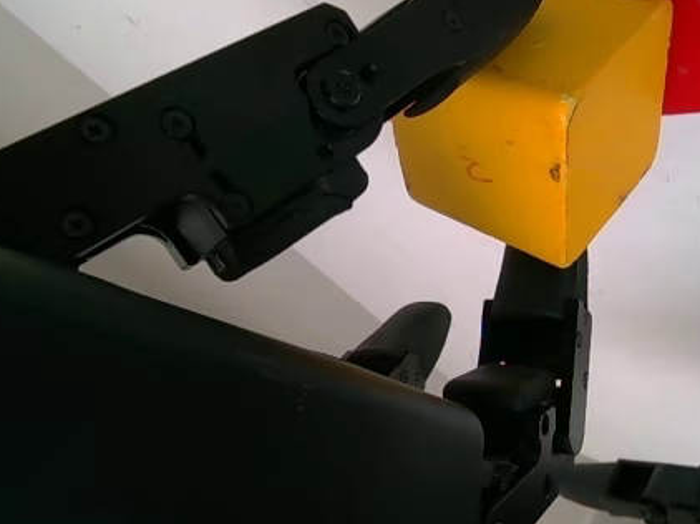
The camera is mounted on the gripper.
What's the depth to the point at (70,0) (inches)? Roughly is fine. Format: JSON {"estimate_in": 19}
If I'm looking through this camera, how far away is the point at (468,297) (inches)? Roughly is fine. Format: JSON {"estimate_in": 22}
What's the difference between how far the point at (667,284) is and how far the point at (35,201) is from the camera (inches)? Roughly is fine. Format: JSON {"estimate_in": 11}
